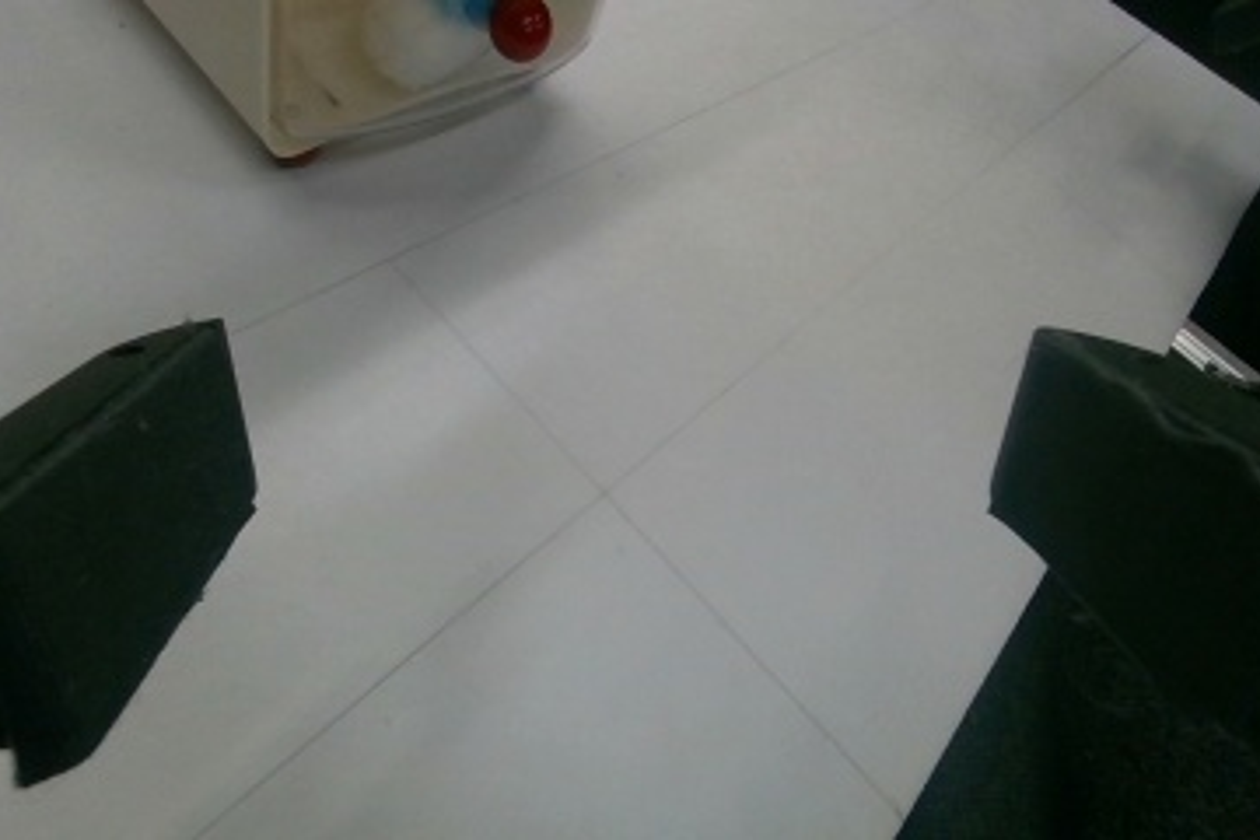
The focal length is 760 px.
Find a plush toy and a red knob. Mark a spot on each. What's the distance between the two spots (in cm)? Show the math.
Plush toy: pixel (428, 36), depth ≈ 20.0 cm
Red knob: pixel (526, 36), depth ≈ 20.0 cm
Gap across the image ≈ 2.6 cm
Depth gap = 20.0 − 20.0 = 0.0 cm
Total distance = √(gap across the image² + depth gap²) = √(2.6² + 0.0²) = 2.6 cm
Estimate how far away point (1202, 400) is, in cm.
7.0
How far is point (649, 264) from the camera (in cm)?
25.0
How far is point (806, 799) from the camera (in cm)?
17.7
